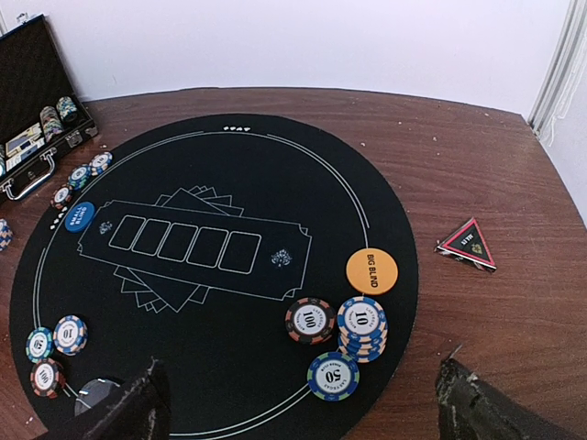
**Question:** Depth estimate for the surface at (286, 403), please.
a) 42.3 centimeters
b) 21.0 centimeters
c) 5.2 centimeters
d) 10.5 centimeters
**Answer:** b)

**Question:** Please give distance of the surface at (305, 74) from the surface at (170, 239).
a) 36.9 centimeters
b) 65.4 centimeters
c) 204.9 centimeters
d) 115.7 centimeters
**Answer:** a)

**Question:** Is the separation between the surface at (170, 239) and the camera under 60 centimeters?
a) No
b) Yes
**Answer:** b)

